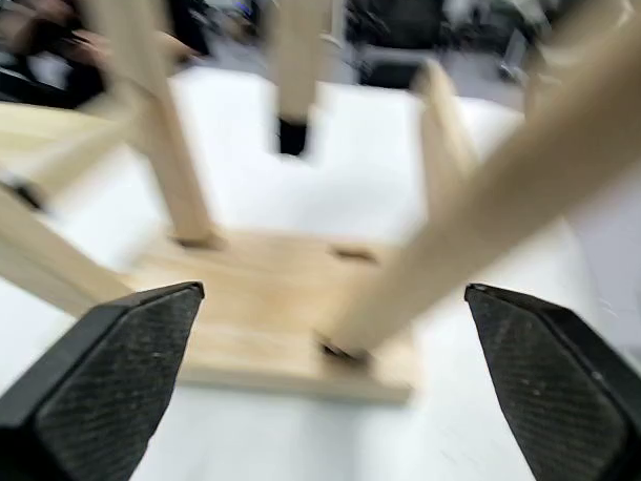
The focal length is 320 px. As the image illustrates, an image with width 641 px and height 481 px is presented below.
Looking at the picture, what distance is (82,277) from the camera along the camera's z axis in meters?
0.12

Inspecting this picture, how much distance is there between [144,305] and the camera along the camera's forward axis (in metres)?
0.07

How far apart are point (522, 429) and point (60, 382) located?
0.298 feet

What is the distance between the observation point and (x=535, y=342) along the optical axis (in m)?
0.07

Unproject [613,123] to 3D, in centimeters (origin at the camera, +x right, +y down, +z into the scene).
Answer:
(6.0, -2.4, 6.5)

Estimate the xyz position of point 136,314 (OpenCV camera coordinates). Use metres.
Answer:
(-0.039, 0.016, 0.067)

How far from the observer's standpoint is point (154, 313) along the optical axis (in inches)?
2.90

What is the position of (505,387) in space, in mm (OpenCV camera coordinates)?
(45, 36, 75)

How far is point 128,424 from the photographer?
0.06 m

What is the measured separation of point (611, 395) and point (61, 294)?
0.17m

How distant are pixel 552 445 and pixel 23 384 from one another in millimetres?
95

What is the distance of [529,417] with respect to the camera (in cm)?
6.6

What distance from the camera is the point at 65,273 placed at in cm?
12.1

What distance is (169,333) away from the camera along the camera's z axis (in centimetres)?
8.0

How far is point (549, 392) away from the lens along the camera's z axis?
0.198 feet

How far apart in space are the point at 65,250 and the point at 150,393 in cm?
8.4
